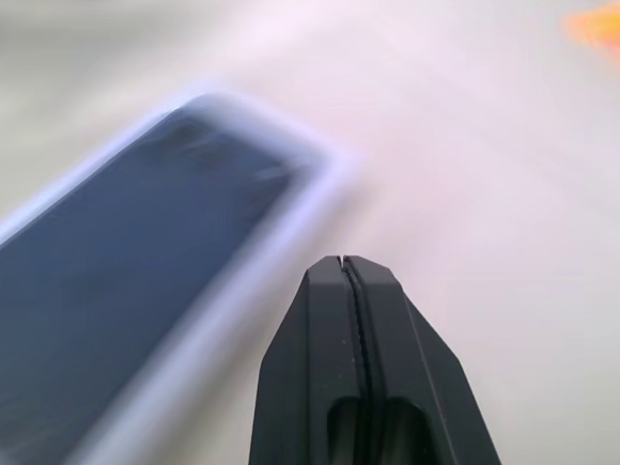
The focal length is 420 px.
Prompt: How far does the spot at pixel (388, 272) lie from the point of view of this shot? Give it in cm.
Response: 8.3cm.

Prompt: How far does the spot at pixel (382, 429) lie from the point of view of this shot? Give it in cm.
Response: 6.0cm.

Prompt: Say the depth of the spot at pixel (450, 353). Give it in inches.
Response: 2.7in.

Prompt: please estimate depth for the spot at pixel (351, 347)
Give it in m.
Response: 0.064m.

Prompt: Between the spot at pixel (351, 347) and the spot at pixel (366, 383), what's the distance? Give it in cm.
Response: 0.6cm.

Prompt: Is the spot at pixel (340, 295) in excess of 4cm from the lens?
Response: Yep.

